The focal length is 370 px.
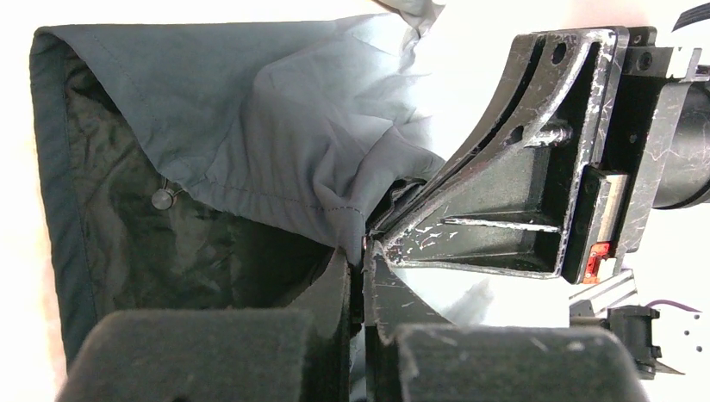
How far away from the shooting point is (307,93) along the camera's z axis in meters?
0.337

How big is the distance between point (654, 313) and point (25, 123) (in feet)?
2.204

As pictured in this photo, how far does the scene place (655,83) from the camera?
0.122 metres

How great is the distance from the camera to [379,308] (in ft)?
0.273

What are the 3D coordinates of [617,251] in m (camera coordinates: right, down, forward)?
(0.104, 0.020, 0.144)

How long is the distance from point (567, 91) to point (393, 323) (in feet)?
0.355

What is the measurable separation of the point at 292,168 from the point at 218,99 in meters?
0.107

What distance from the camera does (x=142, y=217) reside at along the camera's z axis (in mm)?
291

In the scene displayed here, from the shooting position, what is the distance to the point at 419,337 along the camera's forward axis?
3.3cm

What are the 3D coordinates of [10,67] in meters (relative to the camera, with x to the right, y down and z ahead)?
(-0.244, -0.095, 0.266)

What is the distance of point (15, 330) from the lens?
0.245m

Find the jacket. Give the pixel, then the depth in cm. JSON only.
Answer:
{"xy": [274, 124], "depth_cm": 30.1}

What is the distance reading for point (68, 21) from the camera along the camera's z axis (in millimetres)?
290

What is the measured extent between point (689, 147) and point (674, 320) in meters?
0.425

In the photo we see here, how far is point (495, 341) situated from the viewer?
3.3 centimetres

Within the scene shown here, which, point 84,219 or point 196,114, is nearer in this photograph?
point 84,219

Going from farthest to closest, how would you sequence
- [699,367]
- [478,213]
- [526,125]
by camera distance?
1. [699,367]
2. [478,213]
3. [526,125]

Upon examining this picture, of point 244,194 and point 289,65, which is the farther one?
point 289,65
